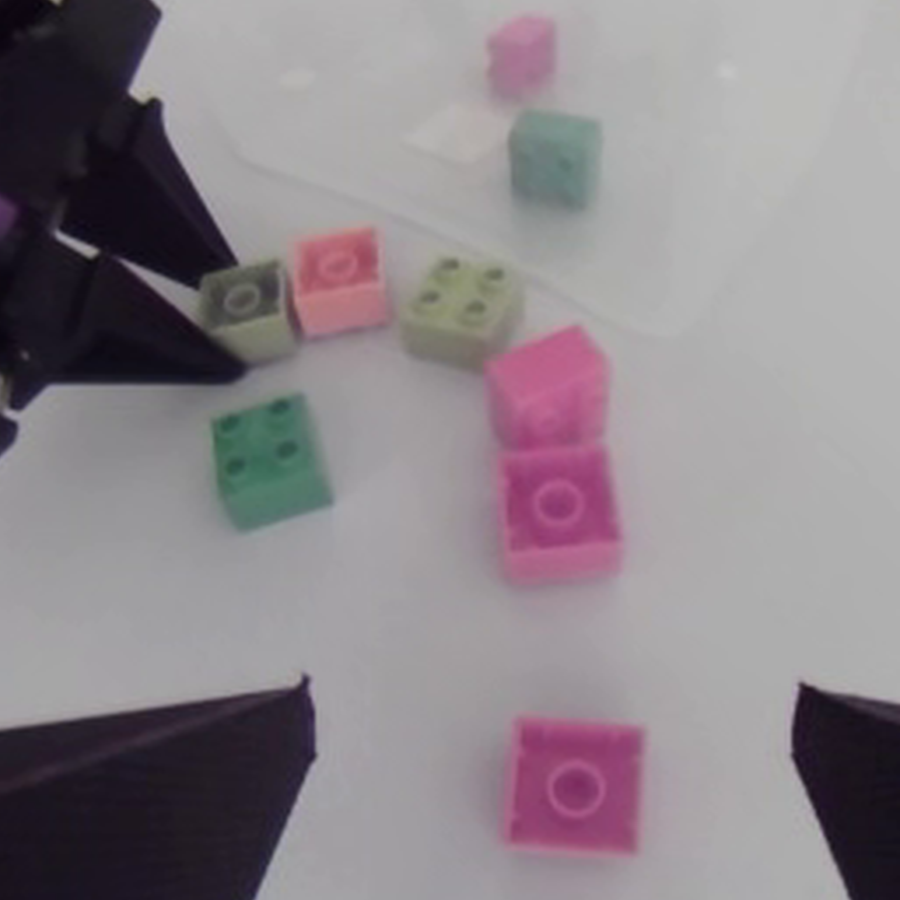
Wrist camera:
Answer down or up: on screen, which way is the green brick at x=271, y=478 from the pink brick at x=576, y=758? up
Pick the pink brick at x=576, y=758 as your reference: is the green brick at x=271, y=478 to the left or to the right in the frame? left
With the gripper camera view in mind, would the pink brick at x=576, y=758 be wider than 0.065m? no
